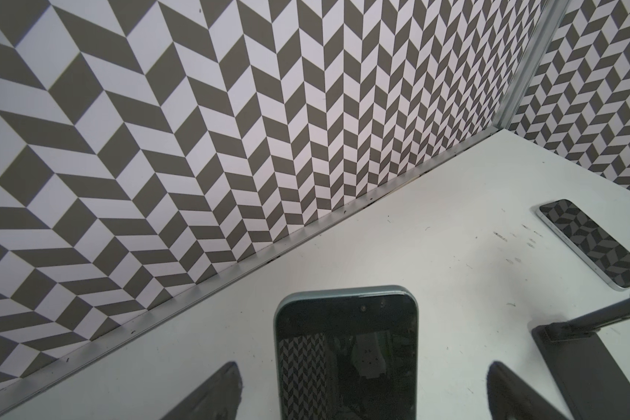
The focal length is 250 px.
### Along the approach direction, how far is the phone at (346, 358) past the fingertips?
0.027 meters

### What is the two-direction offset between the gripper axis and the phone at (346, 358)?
0.003 meters to the left, 0.032 meters down

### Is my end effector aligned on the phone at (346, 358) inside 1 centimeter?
no

